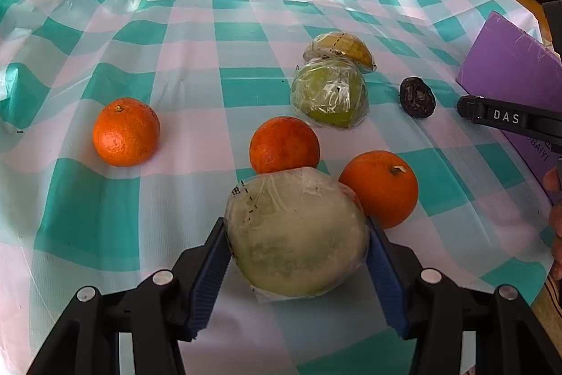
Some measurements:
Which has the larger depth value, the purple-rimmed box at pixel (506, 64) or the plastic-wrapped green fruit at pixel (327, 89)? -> the purple-rimmed box
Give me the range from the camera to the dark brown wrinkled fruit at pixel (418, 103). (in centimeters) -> around 22.7 centimeters
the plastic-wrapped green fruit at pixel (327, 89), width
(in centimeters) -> around 5.6 centimeters
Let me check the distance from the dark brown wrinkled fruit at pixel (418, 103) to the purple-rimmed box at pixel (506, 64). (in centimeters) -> around 16.0 centimeters
